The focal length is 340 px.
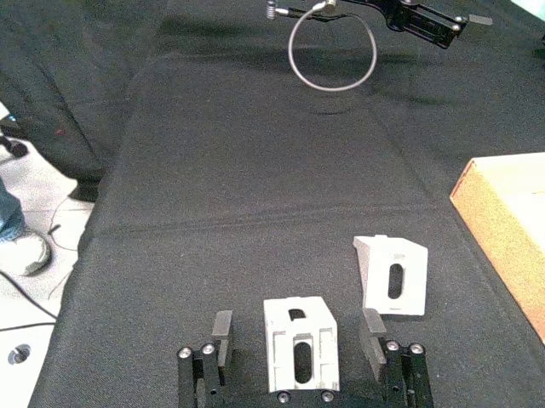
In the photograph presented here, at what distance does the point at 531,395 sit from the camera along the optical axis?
17.3 cm

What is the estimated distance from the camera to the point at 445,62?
416 millimetres

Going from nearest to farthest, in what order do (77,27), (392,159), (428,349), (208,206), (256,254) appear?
(428,349), (256,254), (208,206), (392,159), (77,27)

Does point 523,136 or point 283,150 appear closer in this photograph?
point 283,150

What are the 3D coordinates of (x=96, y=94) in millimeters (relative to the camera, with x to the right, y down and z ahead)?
(-488, -308, 929)

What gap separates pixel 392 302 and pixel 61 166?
117.7 cm

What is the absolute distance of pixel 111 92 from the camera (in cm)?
92.8

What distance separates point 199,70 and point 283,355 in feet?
1.090

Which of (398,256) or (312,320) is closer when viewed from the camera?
(312,320)

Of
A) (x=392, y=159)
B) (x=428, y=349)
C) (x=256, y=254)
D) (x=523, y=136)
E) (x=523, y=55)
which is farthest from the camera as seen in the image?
(x=523, y=55)

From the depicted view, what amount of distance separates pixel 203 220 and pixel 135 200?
0.188ft

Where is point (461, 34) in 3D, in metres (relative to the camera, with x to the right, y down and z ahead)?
(0.150, -0.135, 0.263)

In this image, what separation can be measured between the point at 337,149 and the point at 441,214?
0.101 metres

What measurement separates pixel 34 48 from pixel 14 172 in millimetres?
708

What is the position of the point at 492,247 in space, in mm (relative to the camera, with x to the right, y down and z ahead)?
(147, 29, 222)

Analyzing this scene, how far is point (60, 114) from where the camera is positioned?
0.953 meters

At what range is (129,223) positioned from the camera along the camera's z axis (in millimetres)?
239

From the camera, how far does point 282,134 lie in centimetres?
31.0

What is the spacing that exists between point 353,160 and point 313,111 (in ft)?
0.253

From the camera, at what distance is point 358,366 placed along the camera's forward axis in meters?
0.180

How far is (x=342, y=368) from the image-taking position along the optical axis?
0.179 m

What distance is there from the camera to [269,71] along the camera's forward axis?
1.268 ft

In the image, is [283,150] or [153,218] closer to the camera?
[153,218]
